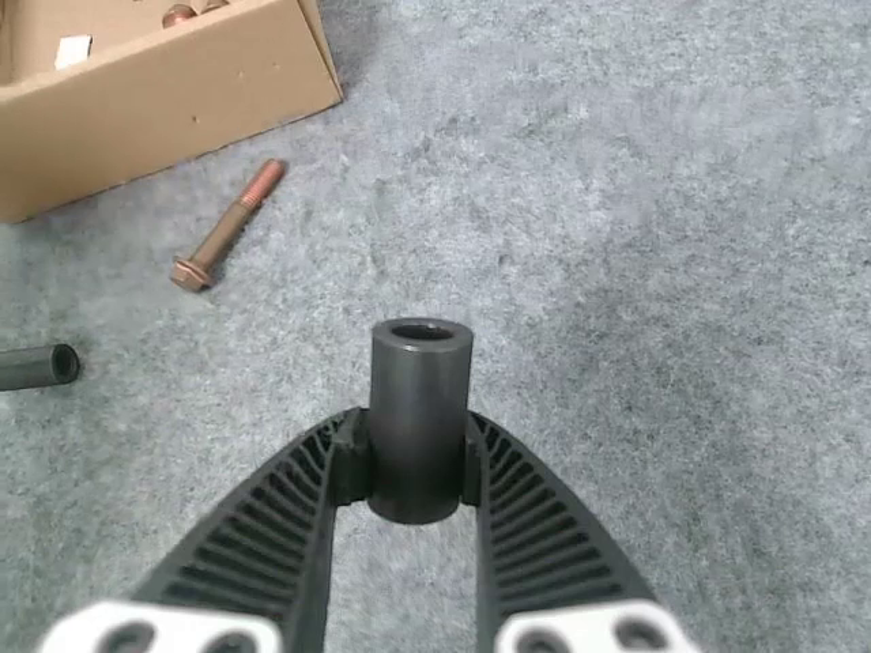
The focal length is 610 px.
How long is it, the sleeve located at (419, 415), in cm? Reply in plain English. Lengthwise, the sleeve located at (419, 415) comes in at around 4.2 cm.
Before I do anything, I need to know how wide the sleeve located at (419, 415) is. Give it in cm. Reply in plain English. In reality, the sleeve located at (419, 415) is 2.0 cm wide.
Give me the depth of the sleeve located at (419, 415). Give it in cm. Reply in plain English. The z-distance from the camera to the sleeve located at (419, 415) is 11.7 cm.
